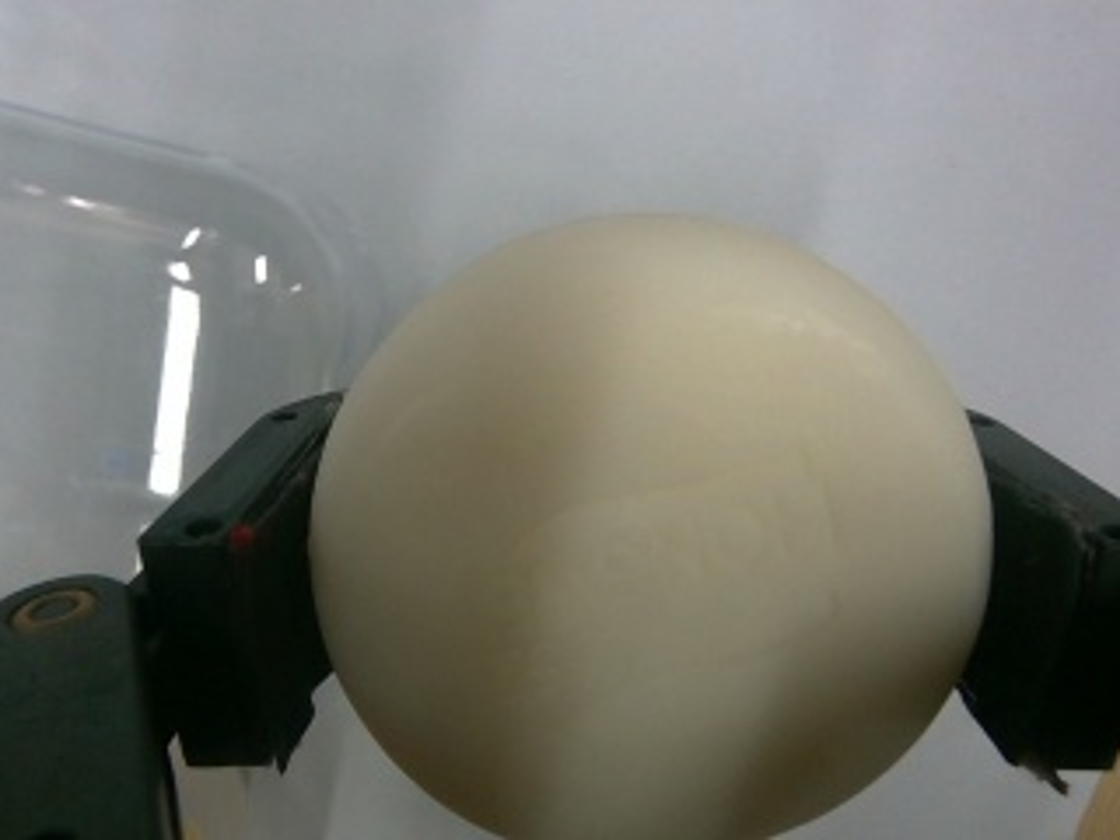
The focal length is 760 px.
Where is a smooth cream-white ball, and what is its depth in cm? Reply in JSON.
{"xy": [656, 540], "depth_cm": 6.7}
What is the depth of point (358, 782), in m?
0.157
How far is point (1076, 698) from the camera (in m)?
0.070
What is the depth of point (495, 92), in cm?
12.5
